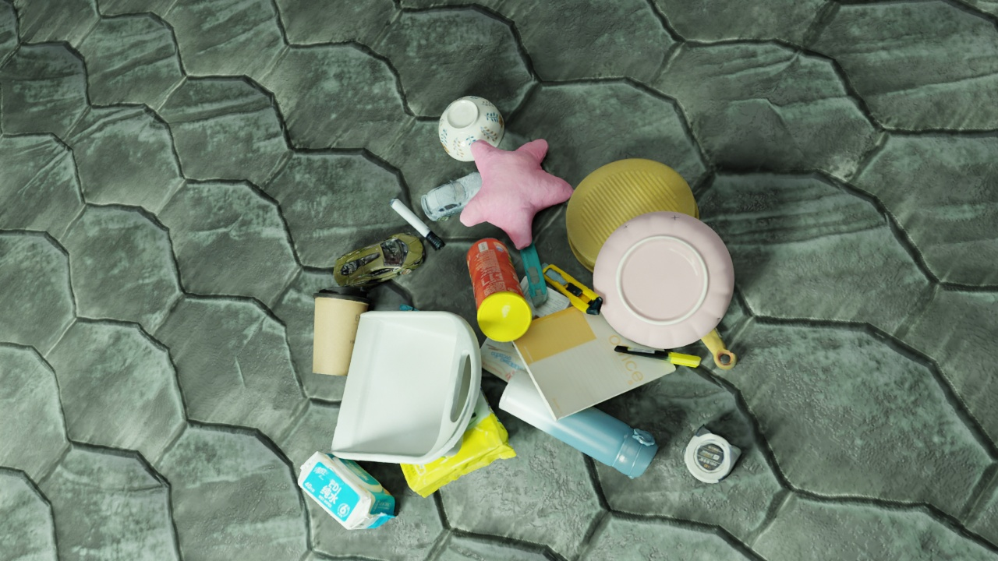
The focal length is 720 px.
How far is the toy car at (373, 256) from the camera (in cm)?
118.3
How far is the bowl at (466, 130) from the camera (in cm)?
120.2
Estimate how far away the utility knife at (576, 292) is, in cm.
105.0
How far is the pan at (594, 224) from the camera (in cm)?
104.6
